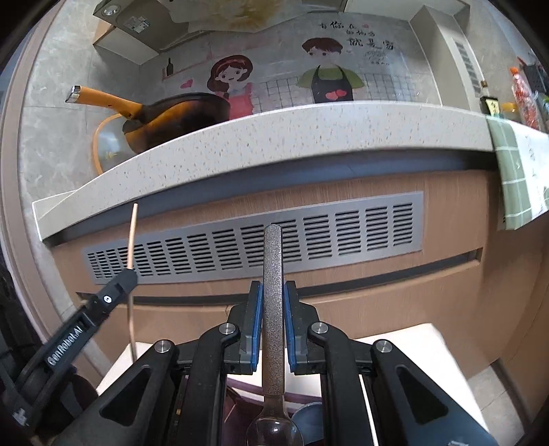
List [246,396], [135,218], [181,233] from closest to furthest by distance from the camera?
[246,396], [135,218], [181,233]

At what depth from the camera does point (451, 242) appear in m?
0.228

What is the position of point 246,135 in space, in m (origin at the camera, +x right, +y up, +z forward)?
(-0.027, 0.099, 0.198)

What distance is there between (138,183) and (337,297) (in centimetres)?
30.5

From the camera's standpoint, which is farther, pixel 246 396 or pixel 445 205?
pixel 445 205

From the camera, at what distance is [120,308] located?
0.333m

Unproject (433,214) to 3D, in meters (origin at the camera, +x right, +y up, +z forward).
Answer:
(0.214, 0.025, 0.222)

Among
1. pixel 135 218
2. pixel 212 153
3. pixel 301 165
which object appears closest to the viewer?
pixel 135 218

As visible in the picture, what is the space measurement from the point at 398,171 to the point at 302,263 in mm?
166

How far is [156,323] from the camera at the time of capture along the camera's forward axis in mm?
325

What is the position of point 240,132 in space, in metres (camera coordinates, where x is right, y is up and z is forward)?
(-0.034, 0.103, 0.197)

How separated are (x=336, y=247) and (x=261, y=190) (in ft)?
0.368

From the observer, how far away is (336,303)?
0.897 ft

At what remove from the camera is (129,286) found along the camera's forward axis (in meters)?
0.143

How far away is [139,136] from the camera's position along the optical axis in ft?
1.279

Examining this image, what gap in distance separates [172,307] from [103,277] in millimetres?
166

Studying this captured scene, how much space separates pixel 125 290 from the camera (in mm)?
137

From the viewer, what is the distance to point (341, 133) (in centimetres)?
18.8

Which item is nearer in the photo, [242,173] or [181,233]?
[242,173]

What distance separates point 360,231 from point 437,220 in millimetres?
122

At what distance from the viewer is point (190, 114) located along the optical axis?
1.299 feet

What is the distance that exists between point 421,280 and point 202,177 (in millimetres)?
327

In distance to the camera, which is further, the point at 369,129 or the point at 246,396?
the point at 369,129
